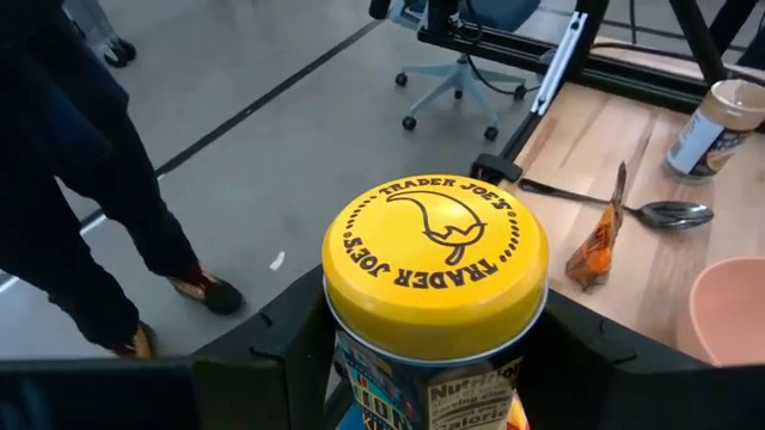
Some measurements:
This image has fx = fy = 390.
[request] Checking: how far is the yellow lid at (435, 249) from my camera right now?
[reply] roughly 7.6 centimeters
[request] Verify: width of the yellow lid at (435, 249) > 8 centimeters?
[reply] no
